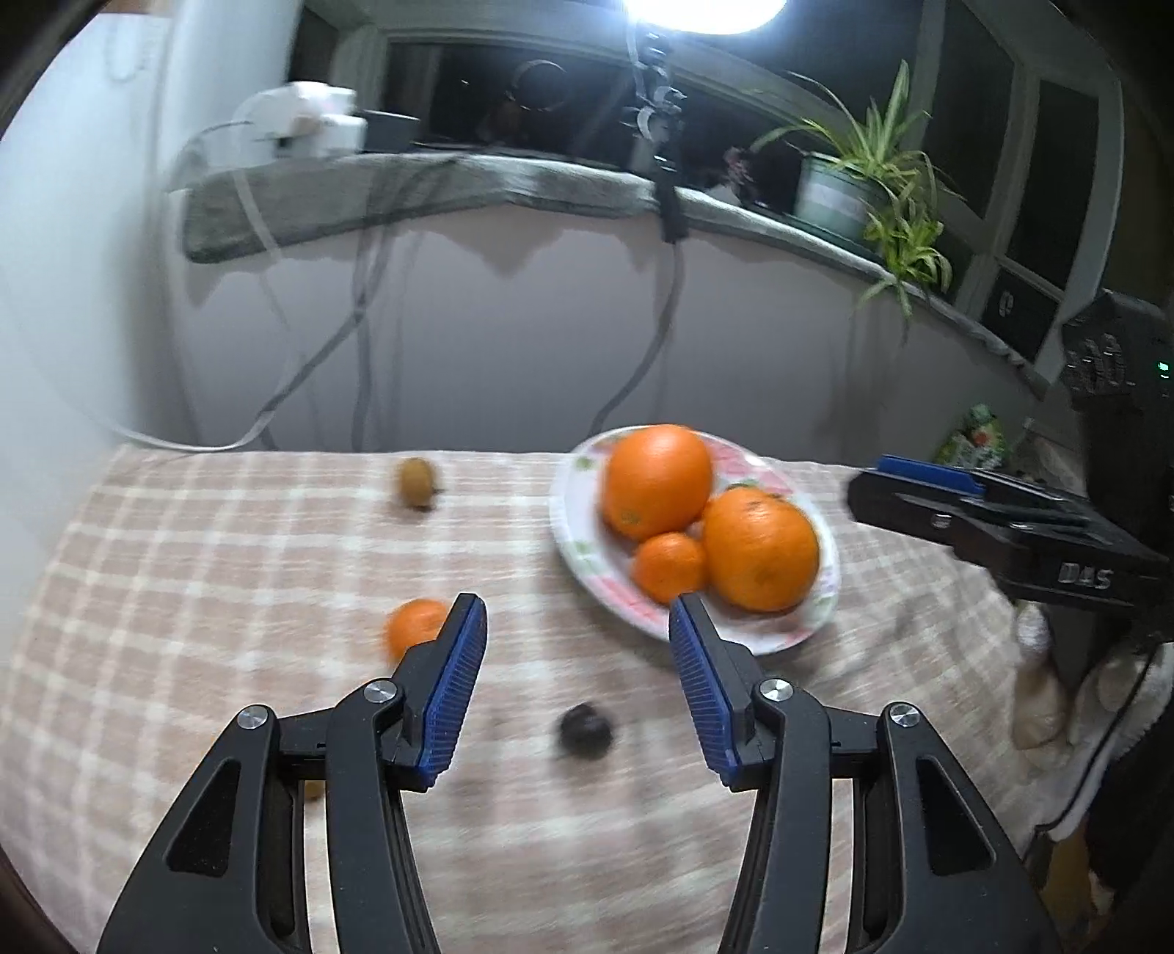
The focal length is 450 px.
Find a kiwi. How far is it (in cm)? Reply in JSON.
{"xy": [418, 482], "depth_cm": 25.4}
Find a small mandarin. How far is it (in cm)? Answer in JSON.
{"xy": [669, 565], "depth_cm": 21.8}
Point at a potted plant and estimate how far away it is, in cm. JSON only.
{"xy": [851, 183], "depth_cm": 38.4}
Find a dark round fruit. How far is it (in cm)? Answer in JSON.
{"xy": [585, 730], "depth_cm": 16.6}
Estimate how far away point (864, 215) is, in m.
0.40
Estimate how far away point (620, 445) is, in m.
0.25
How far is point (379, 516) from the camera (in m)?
0.25
